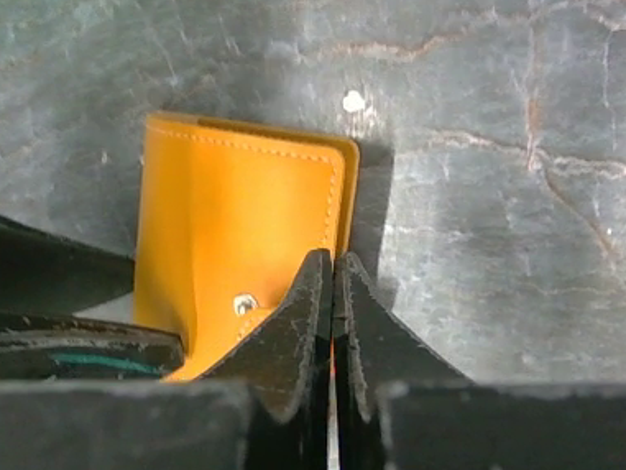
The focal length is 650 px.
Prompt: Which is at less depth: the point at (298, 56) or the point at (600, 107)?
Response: That's the point at (600, 107).

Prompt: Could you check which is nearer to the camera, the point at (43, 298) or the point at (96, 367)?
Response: That's the point at (96, 367).

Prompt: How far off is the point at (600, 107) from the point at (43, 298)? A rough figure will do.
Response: Somewhere around 184 mm.

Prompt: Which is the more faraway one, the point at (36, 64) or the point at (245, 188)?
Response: The point at (36, 64) is further.

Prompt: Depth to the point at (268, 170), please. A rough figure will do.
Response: It's about 191 mm away.

